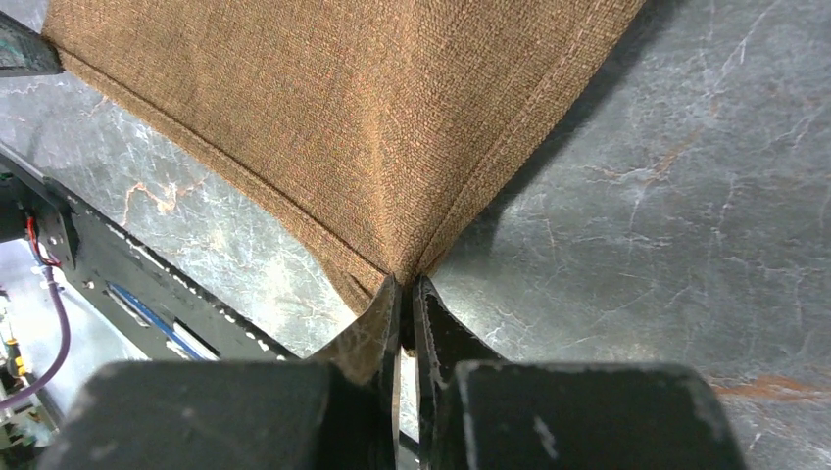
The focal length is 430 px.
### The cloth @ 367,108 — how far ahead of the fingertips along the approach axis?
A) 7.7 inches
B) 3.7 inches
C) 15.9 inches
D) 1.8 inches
D

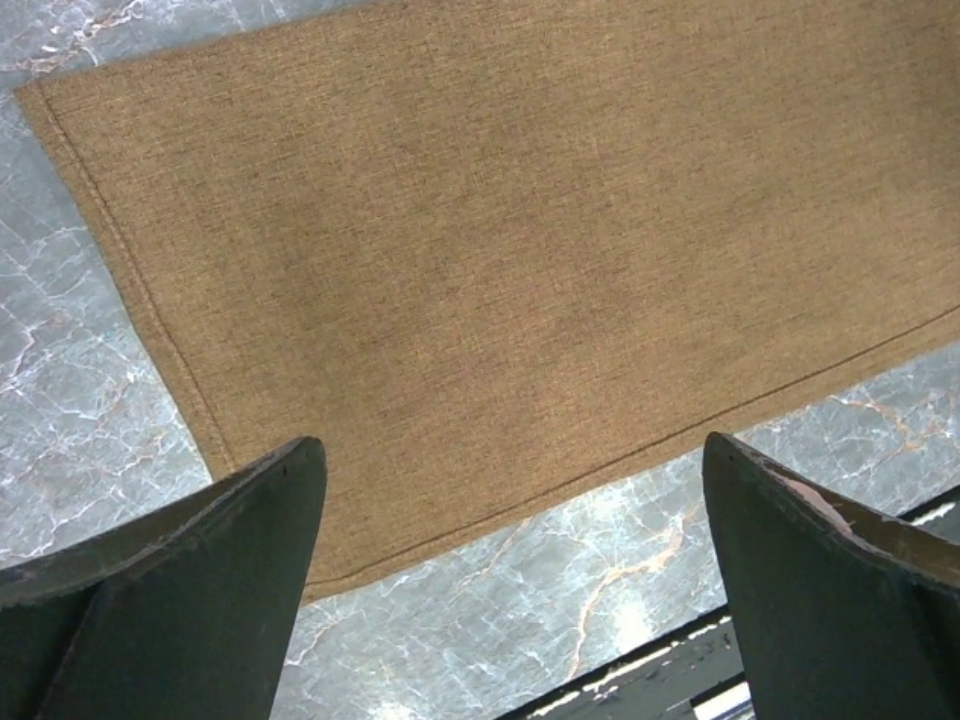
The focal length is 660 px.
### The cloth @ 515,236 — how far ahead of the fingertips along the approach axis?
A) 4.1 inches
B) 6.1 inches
B

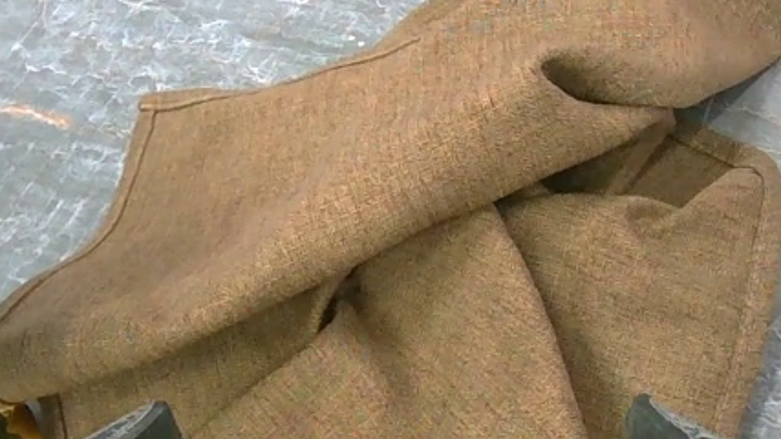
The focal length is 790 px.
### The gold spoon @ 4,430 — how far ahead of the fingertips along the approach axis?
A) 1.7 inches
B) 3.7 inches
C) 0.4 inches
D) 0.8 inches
B

